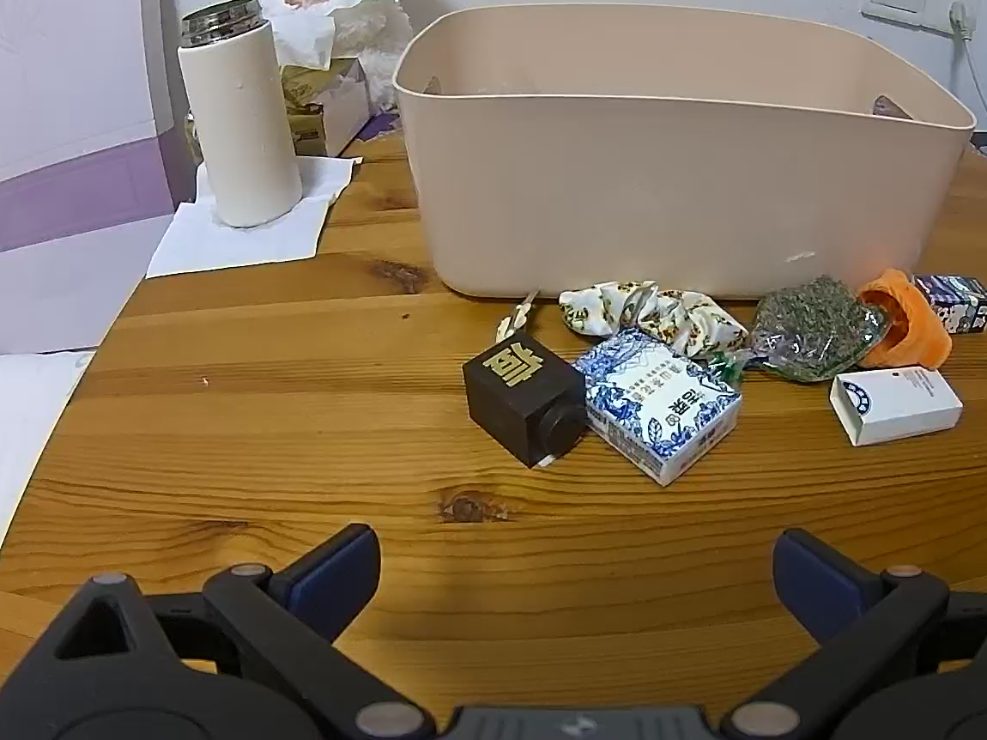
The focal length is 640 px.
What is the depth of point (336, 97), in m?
0.453
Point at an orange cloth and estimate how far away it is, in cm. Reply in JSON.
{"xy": [909, 323], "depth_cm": 28.2}
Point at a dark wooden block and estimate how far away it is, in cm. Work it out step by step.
Location: (524, 404)
Opposite edges: (478, 354), (577, 440)
Size in the image = sqrt((577 - 478)^2 + (440 - 354)^2) = 131 px
Real size: about 5.2 cm
Depth = focal length * real size / size in the image = 640 * 5.2 / 131 = 25.4 cm
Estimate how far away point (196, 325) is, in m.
0.319
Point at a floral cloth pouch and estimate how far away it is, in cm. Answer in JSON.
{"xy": [656, 318], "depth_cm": 27.8}
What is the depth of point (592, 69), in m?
0.414
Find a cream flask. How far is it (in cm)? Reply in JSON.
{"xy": [239, 130], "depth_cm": 34.4}
